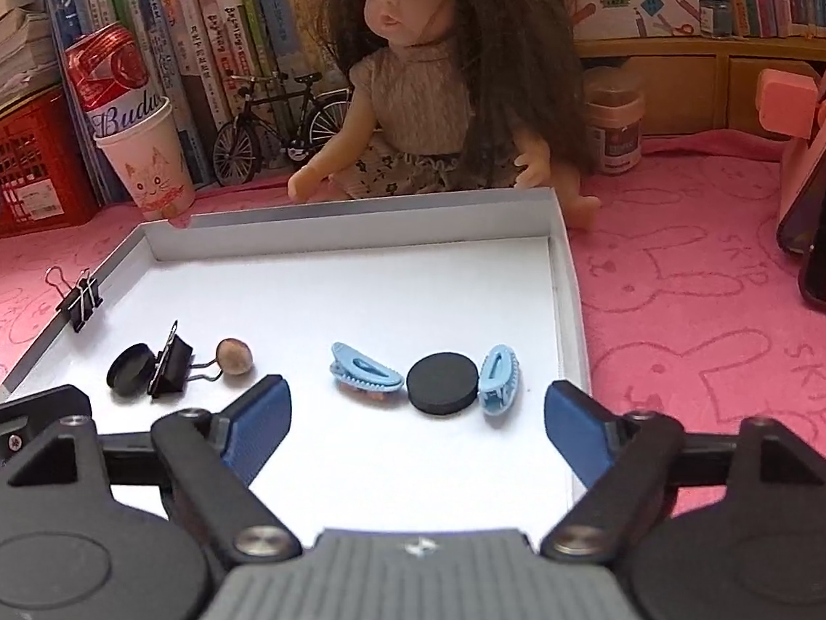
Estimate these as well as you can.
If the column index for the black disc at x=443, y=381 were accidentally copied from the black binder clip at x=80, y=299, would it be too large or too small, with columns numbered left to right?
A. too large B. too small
B

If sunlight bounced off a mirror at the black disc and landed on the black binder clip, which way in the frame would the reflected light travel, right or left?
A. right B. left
B

